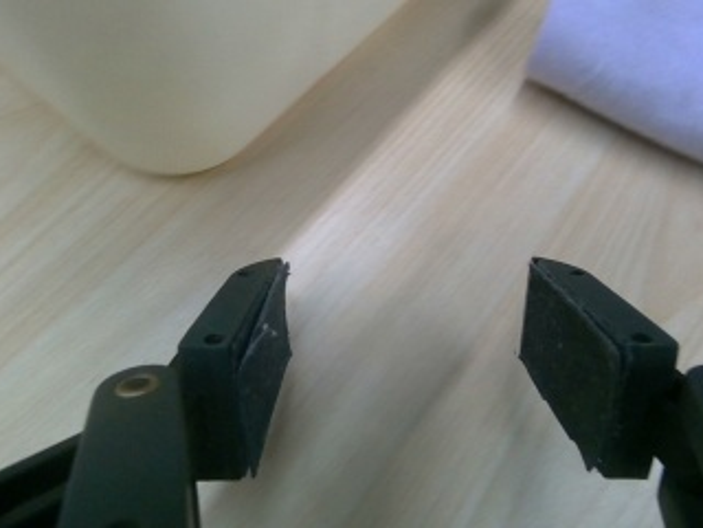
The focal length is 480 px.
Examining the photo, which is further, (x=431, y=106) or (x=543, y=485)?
(x=431, y=106)

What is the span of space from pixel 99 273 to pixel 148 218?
1.8cm

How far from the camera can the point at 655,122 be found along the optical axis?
13.7cm

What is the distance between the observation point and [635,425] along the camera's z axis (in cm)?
6.2

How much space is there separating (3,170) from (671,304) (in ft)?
0.610

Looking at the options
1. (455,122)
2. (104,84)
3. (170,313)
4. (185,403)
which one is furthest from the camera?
(455,122)

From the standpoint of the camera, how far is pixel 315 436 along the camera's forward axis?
0.111 meters

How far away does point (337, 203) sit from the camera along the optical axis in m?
0.133

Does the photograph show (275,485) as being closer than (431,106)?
Yes

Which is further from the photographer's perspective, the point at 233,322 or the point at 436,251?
the point at 436,251

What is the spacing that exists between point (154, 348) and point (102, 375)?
0.042 feet

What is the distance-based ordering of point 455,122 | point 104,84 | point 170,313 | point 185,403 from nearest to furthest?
point 185,403 → point 104,84 → point 170,313 → point 455,122

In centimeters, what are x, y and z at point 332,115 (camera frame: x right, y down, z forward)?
(-0.6, -4.5, 14.3)

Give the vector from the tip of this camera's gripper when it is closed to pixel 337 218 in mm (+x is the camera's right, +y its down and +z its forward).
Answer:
(-16, -19, 19)

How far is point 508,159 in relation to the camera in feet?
0.469

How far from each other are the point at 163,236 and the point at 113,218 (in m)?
0.014

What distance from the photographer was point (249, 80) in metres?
0.111

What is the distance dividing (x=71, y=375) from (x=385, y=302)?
0.077m

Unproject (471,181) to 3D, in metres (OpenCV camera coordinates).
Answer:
(0.035, -0.024, 0.139)

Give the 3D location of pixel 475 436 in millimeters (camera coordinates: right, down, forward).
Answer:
(30, 41, 114)

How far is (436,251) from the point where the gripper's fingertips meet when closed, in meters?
0.023

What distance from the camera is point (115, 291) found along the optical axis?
11.9 cm

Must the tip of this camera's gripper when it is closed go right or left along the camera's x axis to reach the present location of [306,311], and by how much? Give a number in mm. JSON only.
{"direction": "left", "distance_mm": 24}

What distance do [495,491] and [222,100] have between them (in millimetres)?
110

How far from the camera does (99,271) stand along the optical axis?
12.0cm

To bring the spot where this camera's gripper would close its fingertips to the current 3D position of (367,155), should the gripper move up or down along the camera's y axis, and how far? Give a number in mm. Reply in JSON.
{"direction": "up", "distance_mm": 38}

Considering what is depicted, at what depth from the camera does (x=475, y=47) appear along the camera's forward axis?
0.158 meters
